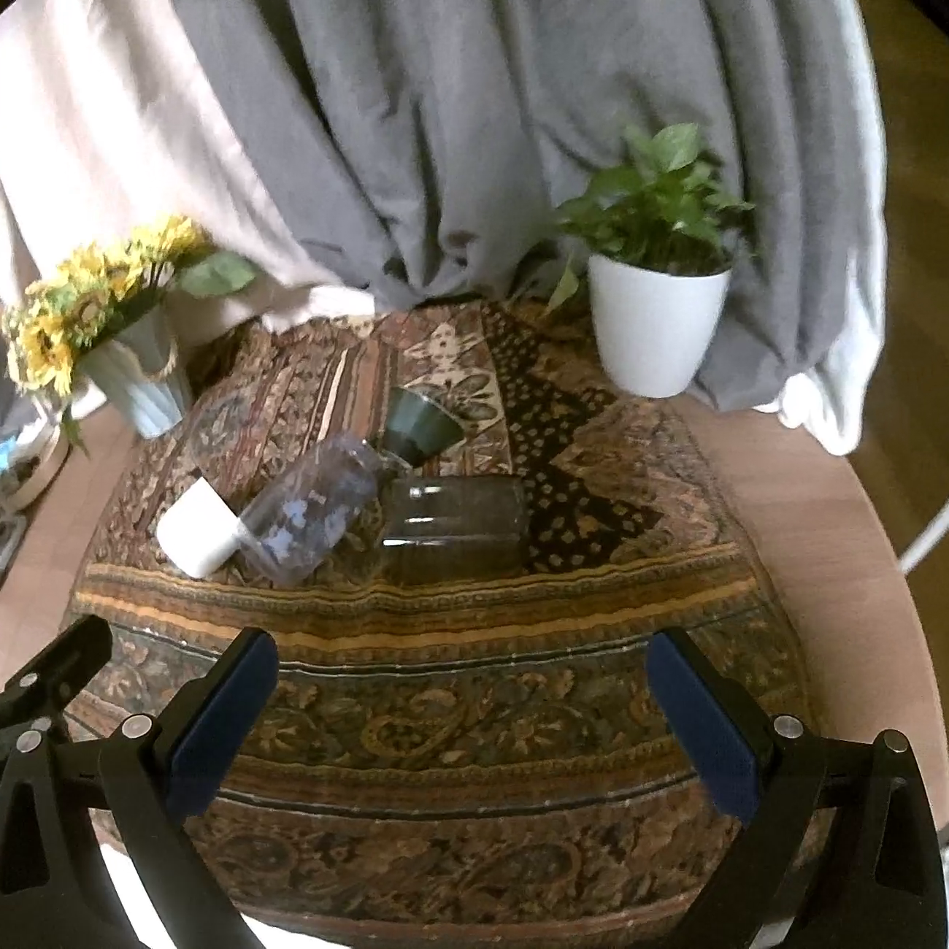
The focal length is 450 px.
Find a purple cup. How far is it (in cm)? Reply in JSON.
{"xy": [312, 516], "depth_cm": 31.4}
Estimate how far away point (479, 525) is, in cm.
29.8
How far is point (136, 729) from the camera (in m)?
0.060
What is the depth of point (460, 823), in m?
0.215
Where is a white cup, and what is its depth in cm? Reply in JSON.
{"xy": [196, 533], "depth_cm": 31.6}
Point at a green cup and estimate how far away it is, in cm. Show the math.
Location: (419, 429)
Edge pixels: (386, 415), (452, 446)
Size in the image = sqrt((452 - 386)^2 + (446 - 415)^2) = 73 px
Real size ≈ 6.4 cm
Depth = focal length * real size / size in the image = 450 * 6.4 / 73 = 39.5 cm
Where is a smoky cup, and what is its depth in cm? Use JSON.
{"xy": [454, 527], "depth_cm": 30.1}
